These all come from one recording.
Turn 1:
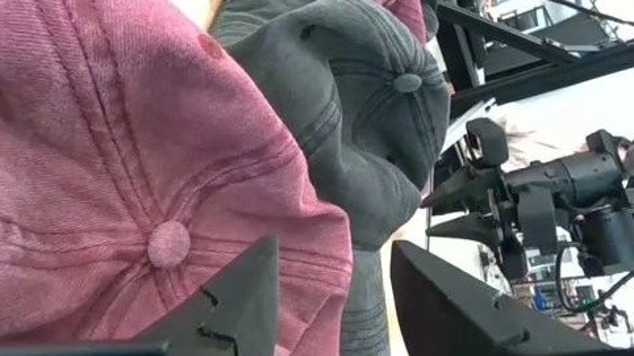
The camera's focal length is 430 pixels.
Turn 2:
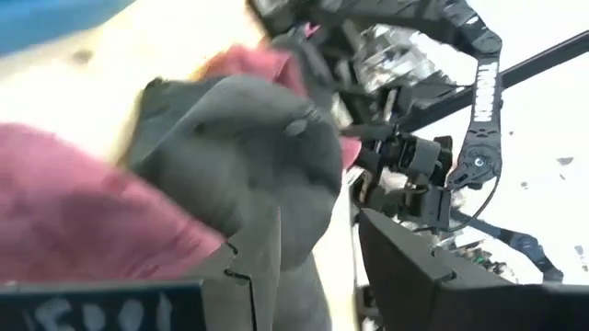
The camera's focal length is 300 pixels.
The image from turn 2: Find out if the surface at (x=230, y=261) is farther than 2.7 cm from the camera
yep
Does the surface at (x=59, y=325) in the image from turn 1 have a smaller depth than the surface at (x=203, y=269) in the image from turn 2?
nope
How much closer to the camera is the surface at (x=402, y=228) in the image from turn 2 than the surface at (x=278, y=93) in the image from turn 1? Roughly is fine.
10 cm
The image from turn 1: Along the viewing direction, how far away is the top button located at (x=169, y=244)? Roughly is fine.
about 14 cm
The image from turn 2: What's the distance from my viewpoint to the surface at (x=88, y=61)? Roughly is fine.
about 17 cm
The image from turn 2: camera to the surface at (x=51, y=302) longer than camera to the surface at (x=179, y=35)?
nope
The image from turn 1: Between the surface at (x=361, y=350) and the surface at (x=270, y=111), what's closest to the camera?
the surface at (x=270, y=111)
